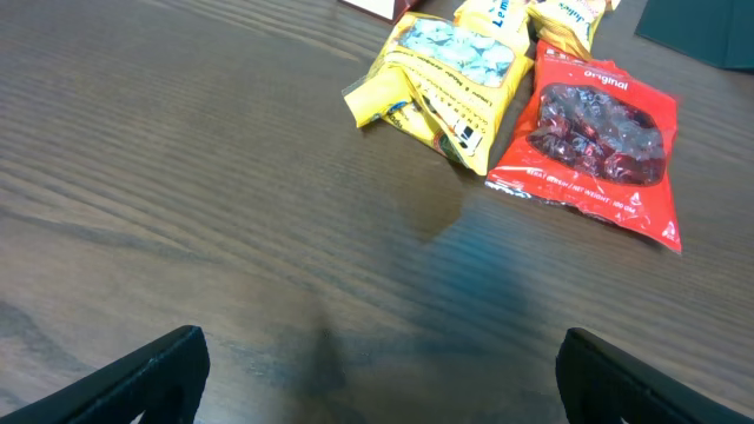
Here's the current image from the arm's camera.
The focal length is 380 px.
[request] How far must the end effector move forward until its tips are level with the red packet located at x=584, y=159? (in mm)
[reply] That'd be 148 mm.
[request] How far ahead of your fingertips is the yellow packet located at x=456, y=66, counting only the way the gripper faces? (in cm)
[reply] Something like 19.6 cm.
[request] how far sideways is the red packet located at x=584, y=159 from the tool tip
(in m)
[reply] For the red packet located at x=584, y=159: 0.123 m right.
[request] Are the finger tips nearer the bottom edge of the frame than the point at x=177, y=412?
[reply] No.
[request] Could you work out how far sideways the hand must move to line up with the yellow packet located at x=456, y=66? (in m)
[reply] About 0.050 m right.
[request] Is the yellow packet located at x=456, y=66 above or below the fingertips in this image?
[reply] The yellow packet located at x=456, y=66 appears above the fingertips in the image.
